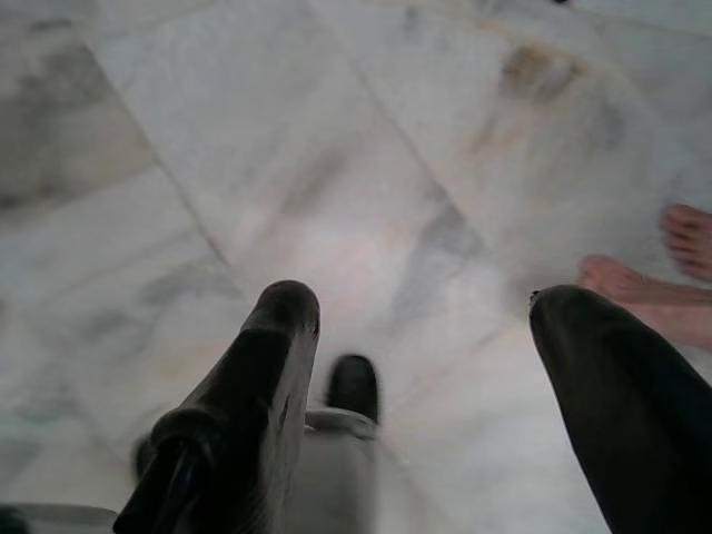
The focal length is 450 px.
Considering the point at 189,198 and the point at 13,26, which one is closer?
the point at 189,198

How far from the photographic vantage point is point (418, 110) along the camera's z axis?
0.67 meters

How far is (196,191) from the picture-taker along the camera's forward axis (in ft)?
2.17

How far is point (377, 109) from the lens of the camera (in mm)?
670

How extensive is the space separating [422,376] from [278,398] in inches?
22.79

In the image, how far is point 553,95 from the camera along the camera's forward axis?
67.2 centimetres

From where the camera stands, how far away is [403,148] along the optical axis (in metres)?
0.66

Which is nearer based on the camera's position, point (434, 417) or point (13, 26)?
point (434, 417)

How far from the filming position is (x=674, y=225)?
643mm

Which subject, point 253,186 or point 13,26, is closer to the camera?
point 253,186

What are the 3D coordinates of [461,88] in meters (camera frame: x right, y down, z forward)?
(0.157, -0.259, 0.672)

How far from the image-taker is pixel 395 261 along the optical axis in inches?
25.16

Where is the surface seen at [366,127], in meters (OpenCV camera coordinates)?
(0.015, -0.198, 0.666)

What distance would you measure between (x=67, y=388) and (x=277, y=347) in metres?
0.70

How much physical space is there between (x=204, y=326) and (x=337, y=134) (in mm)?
339

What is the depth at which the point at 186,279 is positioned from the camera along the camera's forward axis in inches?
25.28

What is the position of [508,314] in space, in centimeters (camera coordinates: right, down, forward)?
(21.3, 7.5, 62.6)

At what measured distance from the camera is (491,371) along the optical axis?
2.024ft

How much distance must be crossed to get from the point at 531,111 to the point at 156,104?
57.3 centimetres

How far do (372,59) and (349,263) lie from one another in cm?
31.5

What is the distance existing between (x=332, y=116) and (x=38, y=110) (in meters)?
0.52
